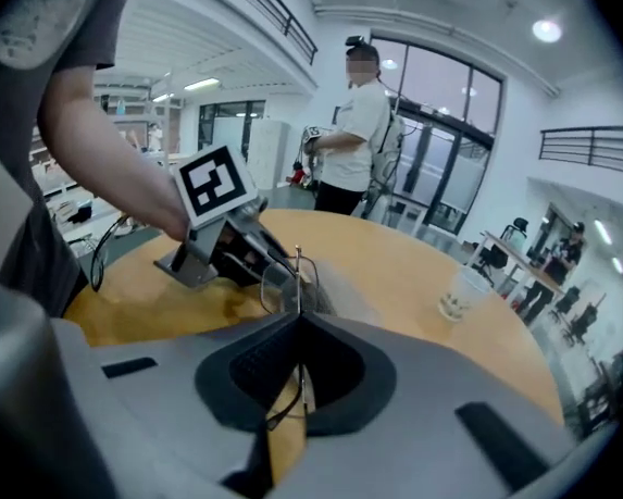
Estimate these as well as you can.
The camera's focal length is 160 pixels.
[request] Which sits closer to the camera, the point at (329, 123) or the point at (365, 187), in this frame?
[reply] The point at (365, 187)
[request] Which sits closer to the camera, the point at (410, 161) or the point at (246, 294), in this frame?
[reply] The point at (246, 294)
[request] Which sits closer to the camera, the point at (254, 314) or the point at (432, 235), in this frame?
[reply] The point at (254, 314)
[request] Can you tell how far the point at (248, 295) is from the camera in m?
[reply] Approximately 0.24 meters
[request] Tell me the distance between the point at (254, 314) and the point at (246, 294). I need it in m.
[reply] Approximately 0.04 meters
